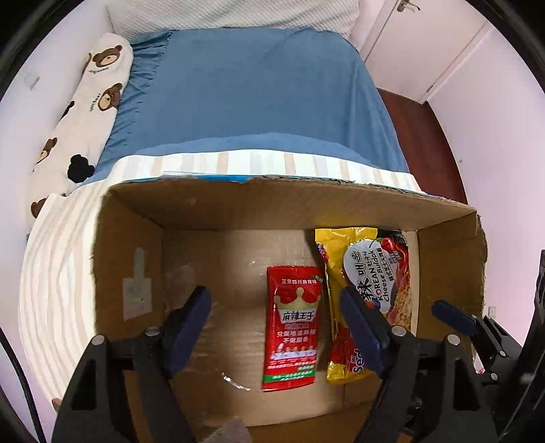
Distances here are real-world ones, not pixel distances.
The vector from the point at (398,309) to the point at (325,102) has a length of 78.6 centimetres.
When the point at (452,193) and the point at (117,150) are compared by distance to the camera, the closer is the point at (117,150).
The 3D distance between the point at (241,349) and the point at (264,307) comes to 5.1 centimetres.
